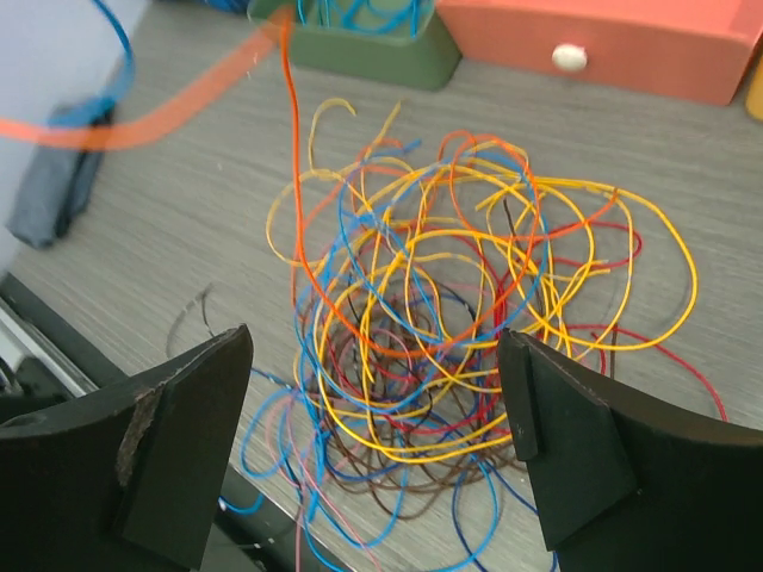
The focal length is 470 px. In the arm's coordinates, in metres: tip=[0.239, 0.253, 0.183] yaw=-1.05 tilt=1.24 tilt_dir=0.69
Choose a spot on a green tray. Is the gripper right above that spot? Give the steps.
Green tray: at (422, 62)
Where the gripper would land: (491, 389)
Offset right in the picture: about -0.025 m
Offset up in the picture: about 0.228 m
Picture right, in the arm's axes = (cos(yaw), sin(yaw)) = (cos(-1.05), sin(-1.05)) = (0.498, -0.867)
Picture up, in the arm's axes = (-sin(yaw), cos(yaw)) = (0.867, 0.498)
Move = offset right * picture right + offset up * picture up = -0.025 * (0.498, -0.867) + 0.228 * (0.867, 0.498) = (0.185, 0.135) m
New position = tip + move = (0.239, 0.253) + (0.185, 0.135) = (0.424, 0.388) m
Distance to move = sqrt(0.185^2 + 0.135^2) = 0.229 m
Lined up (within 0.02 m)? 0.229 >= 0.02, so no
